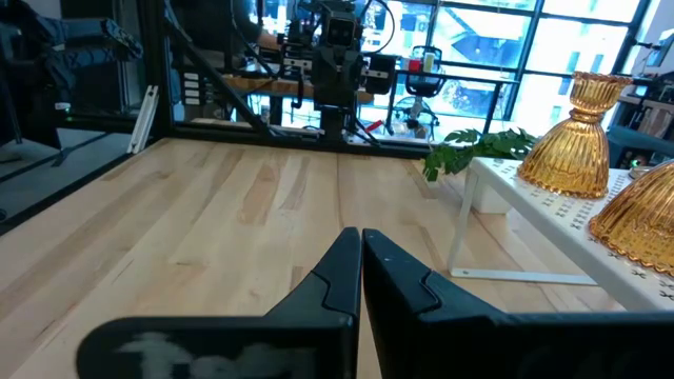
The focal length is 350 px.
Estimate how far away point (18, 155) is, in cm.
58.9
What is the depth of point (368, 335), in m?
0.301
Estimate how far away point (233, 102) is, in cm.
71.7
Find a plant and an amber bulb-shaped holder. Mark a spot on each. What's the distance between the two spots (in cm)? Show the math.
Plant: at (509, 143), depth ~ 48.7 cm
Amber bulb-shaped holder: at (565, 164), depth ~ 26.4 cm
Difference across the image ~ 8.3 cm
Depth difference = 48.7 - 26.4 = 22.3 cm
Straight-line distance = sqrt(difference across the image**2 + depth difference**2) = sqrt(8.3**2 + 22.3**2) = 23.8 cm
